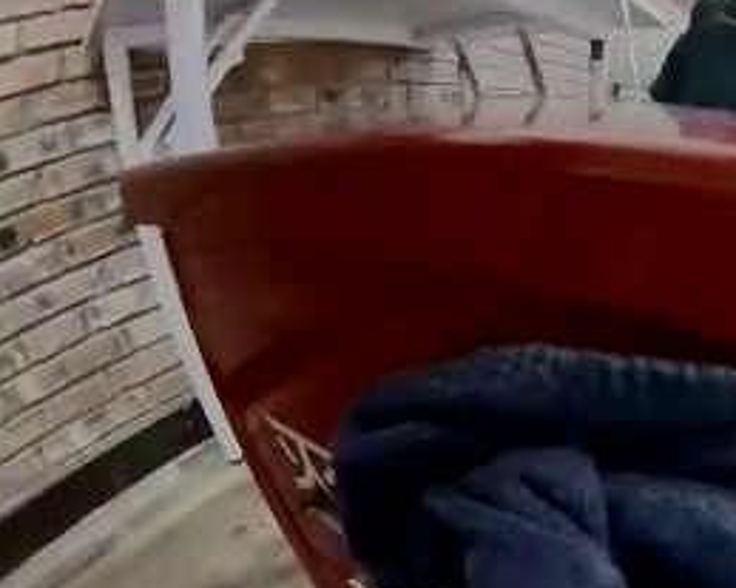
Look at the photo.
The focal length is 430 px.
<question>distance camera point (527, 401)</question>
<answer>around 8.1cm</answer>
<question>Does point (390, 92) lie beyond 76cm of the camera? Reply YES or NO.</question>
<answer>YES</answer>
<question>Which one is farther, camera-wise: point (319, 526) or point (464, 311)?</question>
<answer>point (319, 526)</answer>
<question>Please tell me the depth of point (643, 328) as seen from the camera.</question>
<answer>around 6.9cm</answer>
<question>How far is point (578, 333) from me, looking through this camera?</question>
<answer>around 8.0cm</answer>
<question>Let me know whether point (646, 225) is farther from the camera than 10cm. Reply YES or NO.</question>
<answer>NO</answer>
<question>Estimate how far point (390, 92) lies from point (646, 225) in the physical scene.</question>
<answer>around 111.8cm</answer>
